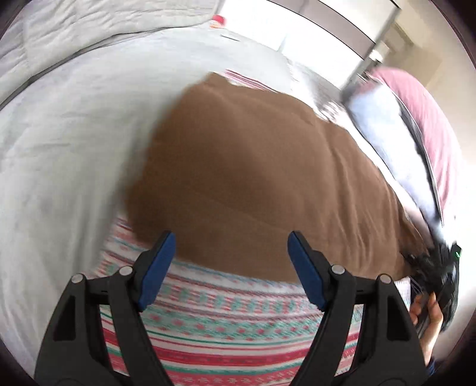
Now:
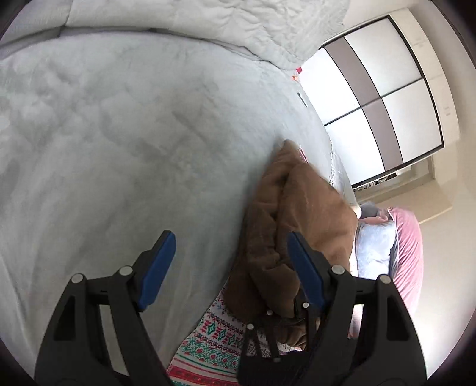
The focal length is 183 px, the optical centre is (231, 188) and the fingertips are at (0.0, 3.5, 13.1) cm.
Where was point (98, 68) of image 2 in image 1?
[6, 128]
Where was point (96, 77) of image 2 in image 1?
[7, 133]
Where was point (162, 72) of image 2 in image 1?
[48, 98]
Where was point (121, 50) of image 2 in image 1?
[13, 109]
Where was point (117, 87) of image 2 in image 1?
[21, 129]
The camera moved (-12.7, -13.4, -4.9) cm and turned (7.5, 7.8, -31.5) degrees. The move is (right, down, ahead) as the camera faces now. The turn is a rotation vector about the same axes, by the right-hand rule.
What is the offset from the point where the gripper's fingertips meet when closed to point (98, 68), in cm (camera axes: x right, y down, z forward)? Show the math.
In image 1: (6, 128)
Lens distortion: too large to triangulate
Estimated depth ≈ 12.5 cm
Right of the camera ≈ -14.6 cm
Down from the camera ≈ -13.1 cm
Offset = (right, down, depth) − fingertips = (-14.6, -13.1, 12.5) − (0.0, 3.5, 13.1) = (-14.6, -16.6, -0.6) cm
Between the fingers? no
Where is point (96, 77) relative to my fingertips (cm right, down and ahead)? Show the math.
In image 1: (7, 133)
Lens distortion: too large to triangulate
Estimated depth ≈ 12.6 cm
Right of the camera ≈ -14.4 cm
Down from the camera ≈ -11.8 cm
Offset = (right, down, depth) − fingertips = (-14.4, -11.8, 12.6) − (0.0, 3.5, 13.1) = (-14.4, -15.3, -0.5) cm
Between the fingers? no
